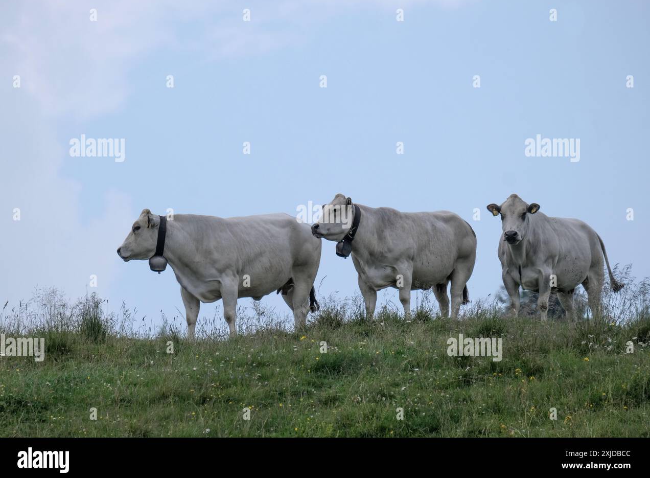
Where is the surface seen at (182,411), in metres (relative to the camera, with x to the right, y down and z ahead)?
(-1.65, 2.00, 10.38)

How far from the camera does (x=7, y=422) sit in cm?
1015

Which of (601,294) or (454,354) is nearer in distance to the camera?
(454,354)

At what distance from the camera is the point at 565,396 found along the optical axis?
1030cm

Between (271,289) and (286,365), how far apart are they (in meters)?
4.72

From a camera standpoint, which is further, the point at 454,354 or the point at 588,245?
the point at 588,245

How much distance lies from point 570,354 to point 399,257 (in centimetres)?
492

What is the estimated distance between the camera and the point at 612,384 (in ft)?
34.0

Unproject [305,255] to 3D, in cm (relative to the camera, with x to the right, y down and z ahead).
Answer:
(-36, 30, 1658)

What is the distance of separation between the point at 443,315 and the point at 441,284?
33.8 inches

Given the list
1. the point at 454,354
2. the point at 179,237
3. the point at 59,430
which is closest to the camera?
the point at 59,430

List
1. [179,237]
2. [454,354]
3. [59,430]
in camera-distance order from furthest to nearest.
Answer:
[179,237]
[454,354]
[59,430]

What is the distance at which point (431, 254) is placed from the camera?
1642 centimetres

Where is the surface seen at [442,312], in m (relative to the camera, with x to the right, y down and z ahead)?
(2.27, 1.42, 17.33)

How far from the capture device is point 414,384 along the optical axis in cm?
1093

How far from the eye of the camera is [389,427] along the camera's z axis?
9.77m

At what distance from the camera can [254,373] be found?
11.4 m

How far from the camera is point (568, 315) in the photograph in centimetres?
1741

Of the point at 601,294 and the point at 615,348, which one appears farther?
the point at 601,294

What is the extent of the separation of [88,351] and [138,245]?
8.74 ft

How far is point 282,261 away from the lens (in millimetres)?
16218

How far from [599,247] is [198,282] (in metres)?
8.10

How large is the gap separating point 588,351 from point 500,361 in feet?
4.36
